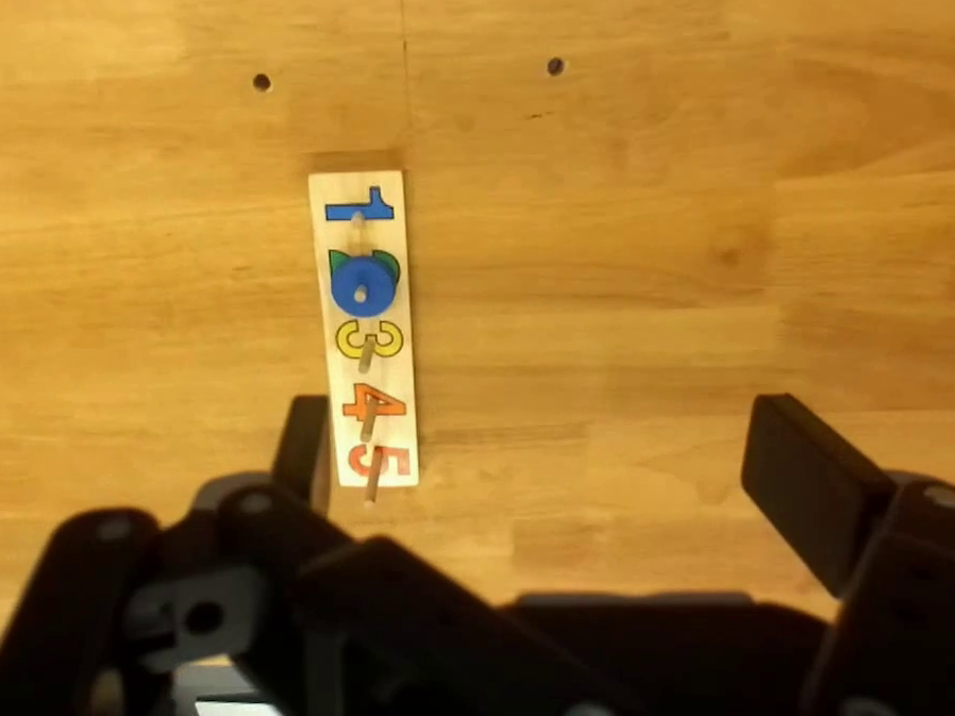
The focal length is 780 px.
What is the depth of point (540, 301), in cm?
47.9
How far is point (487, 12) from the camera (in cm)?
41.3
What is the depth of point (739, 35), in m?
0.409
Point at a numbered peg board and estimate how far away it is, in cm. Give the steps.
Pixel: (390, 371)
Opposite edges: (323, 339), (411, 332)
Size in pixels = √((411 - 323)² + (339 - 332)²) = 88 px
Physical size ≈ 5.6 cm
Distance from the camera = focal length × physical size / size in pixels = 780 × 5.6 / 88 = 49.6 cm
